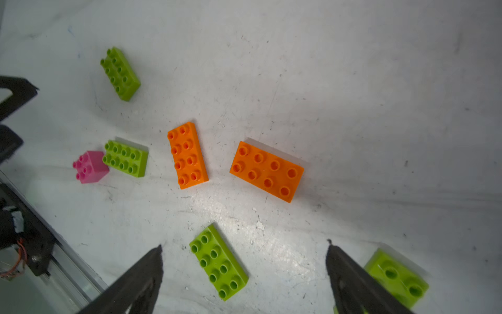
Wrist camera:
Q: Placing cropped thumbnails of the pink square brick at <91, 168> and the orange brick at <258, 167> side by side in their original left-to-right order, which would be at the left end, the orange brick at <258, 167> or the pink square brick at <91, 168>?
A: The pink square brick.
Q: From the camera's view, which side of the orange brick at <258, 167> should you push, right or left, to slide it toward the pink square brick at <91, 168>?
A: Right.
